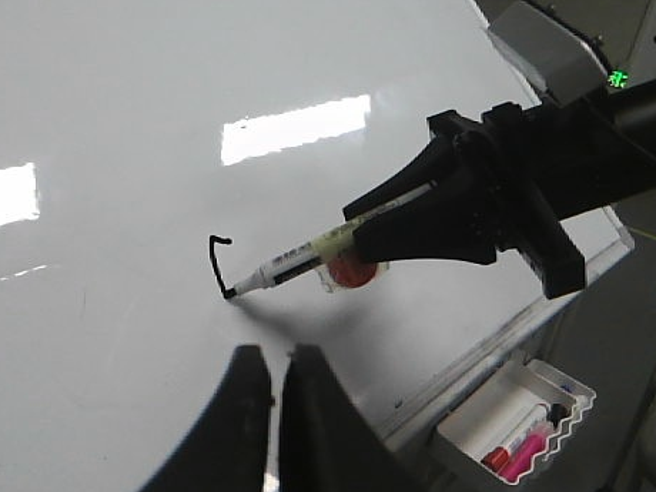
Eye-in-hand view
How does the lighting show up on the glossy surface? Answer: Bright overhead lights leave white, glaring reflections on it.
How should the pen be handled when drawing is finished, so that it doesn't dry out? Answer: Put its cap back on
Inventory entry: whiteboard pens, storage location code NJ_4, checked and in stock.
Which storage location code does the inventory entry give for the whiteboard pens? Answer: The storage location code is NJ_4.
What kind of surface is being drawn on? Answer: A glossy whiteboard
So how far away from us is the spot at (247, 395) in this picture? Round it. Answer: 9 cm
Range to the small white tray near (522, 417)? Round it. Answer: 77 cm
